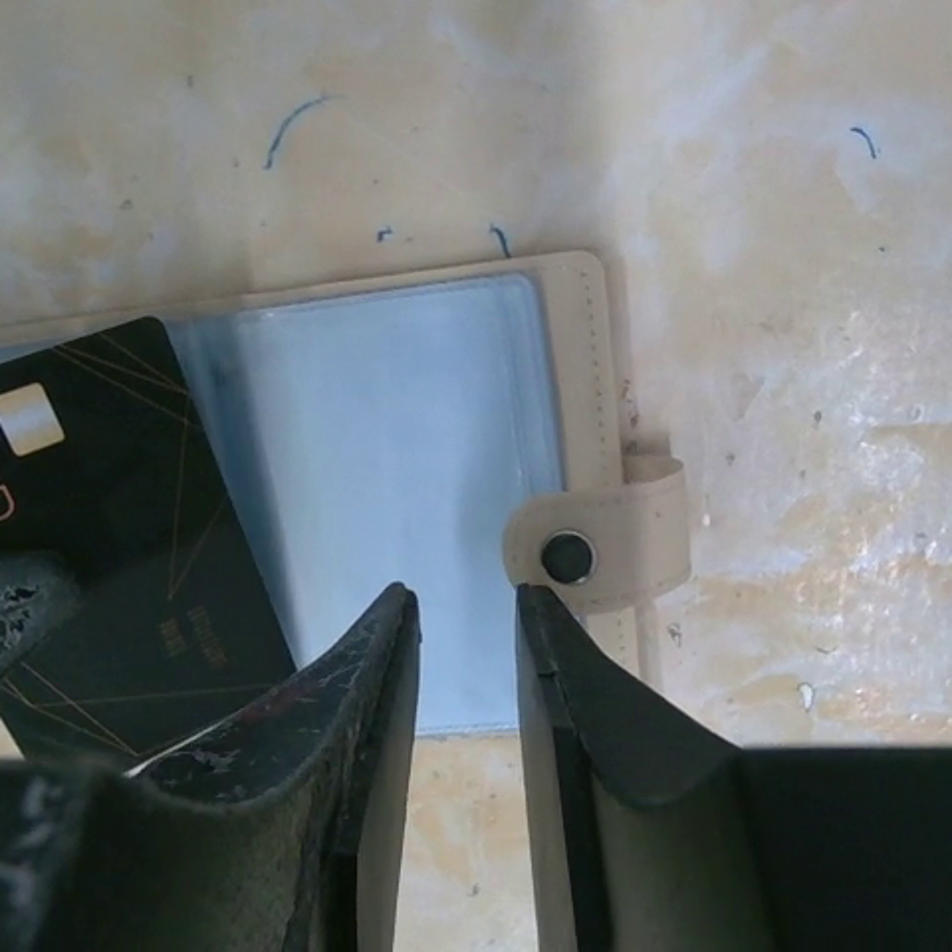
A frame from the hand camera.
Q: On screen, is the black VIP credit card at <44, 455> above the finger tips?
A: Yes.
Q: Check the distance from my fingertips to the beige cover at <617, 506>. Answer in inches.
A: Approximately 1.2 in.
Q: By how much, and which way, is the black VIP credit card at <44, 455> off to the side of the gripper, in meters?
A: Should be 0.076 m left.
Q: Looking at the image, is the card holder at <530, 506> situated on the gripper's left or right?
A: It's right for the card holder at <530, 506>.
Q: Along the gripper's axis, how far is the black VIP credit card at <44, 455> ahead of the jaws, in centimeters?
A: About 2.1 cm.
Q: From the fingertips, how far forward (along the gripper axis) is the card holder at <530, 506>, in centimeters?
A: About 1.3 cm along the axis.
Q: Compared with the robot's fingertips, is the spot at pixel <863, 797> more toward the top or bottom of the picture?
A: The spot at pixel <863, 797> is closer to the bottom edge than the robot's fingertips.
